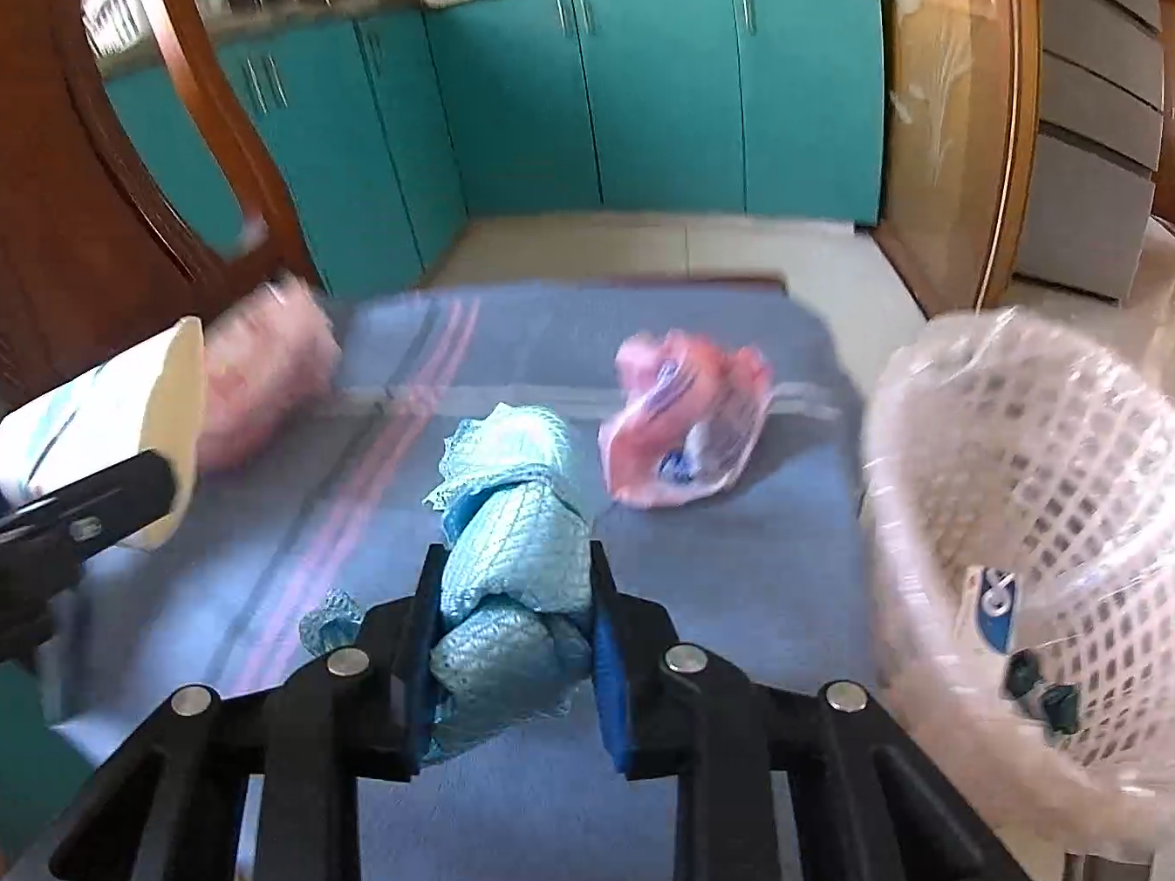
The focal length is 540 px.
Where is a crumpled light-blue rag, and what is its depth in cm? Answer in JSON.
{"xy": [509, 556], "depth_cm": 9.8}
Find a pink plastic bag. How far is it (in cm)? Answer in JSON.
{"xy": [679, 429], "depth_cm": 21.2}
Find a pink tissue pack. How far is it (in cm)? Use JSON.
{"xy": [265, 381], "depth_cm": 26.5}
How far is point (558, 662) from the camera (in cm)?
9.1
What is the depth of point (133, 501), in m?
0.110
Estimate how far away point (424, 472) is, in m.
0.276
